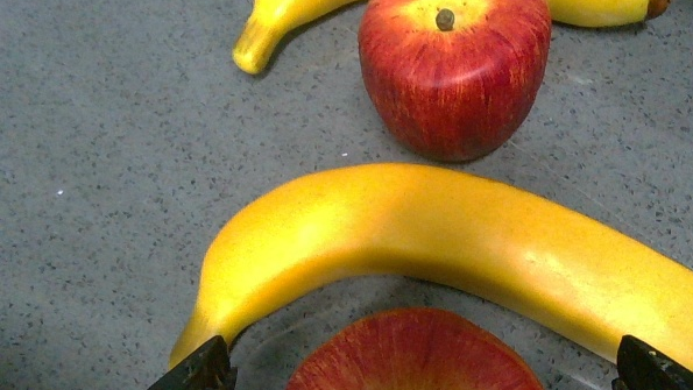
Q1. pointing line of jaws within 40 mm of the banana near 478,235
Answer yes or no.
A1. yes

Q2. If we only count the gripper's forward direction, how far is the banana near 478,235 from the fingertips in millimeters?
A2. 50 mm

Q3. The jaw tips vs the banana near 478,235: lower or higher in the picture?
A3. lower

